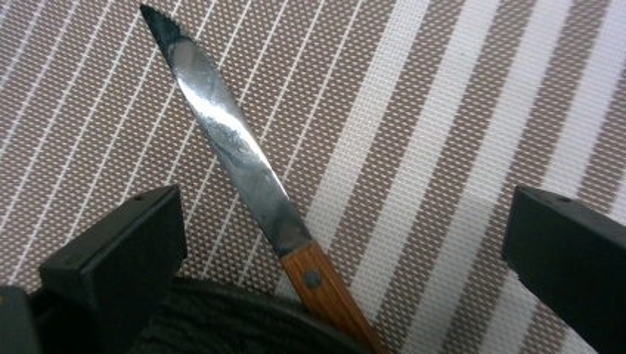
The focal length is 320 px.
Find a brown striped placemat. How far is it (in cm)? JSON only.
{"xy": [445, 111], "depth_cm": 11.1}
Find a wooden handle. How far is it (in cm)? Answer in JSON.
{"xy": [322, 288], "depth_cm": 9.2}
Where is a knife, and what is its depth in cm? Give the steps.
Location: (235, 145)
Edge pixels: (239, 193), (273, 173)
Span in pixels = √((273 - 239)² + (193 - 173)²) = 39 px
Real span ≈ 1.4 cm
Distance = focal length · real span / span in pixels = 320 · 1.4 / 39 = 11.5 cm
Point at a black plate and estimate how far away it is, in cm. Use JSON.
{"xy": [229, 326], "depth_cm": 8.6}
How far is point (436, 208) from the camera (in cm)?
10.8
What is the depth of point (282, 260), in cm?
10.5
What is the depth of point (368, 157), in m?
0.111
